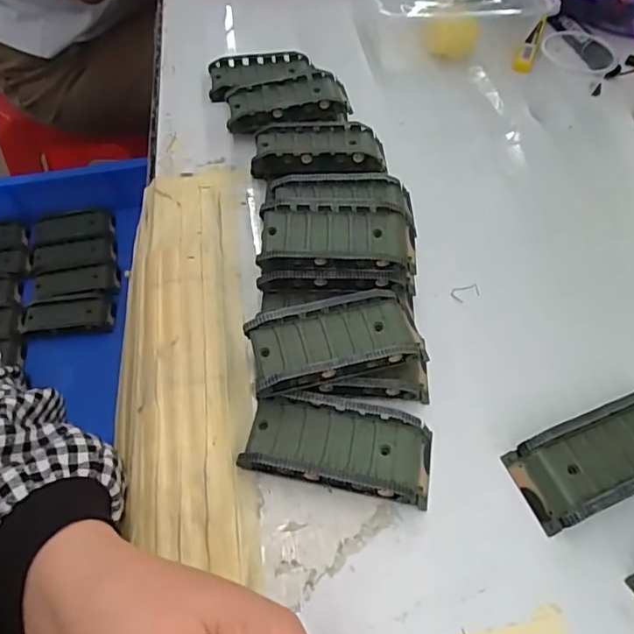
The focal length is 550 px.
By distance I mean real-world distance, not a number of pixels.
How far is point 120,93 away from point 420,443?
2.228 feet

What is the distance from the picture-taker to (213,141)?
0.44 meters

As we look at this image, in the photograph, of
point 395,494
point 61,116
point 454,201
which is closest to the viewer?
point 395,494

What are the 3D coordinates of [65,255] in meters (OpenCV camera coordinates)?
(-0.306, -0.076, 0.662)

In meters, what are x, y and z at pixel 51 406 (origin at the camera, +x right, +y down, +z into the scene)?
(-0.151, 0.050, 0.316)

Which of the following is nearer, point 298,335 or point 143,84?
point 298,335

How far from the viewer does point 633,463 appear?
30.3 cm

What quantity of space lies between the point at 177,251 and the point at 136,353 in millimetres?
75

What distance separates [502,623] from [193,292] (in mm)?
241

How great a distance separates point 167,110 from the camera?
0.46m

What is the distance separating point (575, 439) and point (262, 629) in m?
0.19

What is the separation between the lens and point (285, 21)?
0.60 metres

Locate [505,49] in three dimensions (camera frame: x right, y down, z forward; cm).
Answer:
(17.7, -25.2, 50.1)

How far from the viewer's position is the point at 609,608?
0.28 meters

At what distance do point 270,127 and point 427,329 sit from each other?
0.20m

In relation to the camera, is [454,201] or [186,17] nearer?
[454,201]

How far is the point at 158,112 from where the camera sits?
46.2 centimetres

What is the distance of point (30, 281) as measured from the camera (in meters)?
0.65

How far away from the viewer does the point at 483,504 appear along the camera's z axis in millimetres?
301

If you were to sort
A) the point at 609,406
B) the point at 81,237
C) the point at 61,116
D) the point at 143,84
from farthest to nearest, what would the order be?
the point at 61,116 > the point at 143,84 > the point at 81,237 > the point at 609,406

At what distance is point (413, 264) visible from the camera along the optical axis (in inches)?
13.57

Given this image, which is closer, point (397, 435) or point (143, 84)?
point (397, 435)
